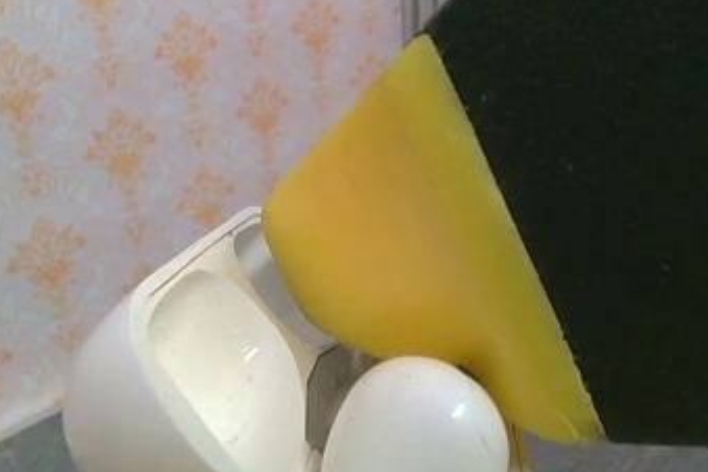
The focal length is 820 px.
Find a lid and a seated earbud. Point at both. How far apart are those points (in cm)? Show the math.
Lid: at (159, 464), depth ~ 5.6 cm
Seated earbud: at (414, 468), depth ~ 6.2 cm
Difference across the image ~ 1.7 cm
Depth difference = 6.2 - 5.6 = 0.6 cm
Straight-line distance = sqrt(difference across the image**2 + depth difference**2) = sqrt(1.7**2 + 0.6**2) = 1.8 cm
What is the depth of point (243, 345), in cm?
7.3
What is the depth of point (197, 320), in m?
0.07
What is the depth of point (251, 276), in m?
0.08
